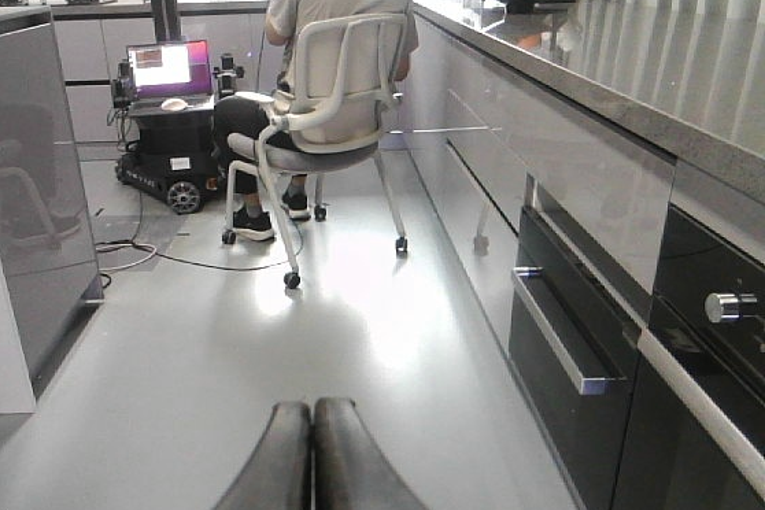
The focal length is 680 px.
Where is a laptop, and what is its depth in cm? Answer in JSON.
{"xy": [166, 69], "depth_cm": 305.4}
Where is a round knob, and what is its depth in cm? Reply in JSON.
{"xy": [724, 306], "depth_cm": 72.3}
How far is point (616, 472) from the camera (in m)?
1.074
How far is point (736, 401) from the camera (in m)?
0.717
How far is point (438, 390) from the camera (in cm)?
173.9
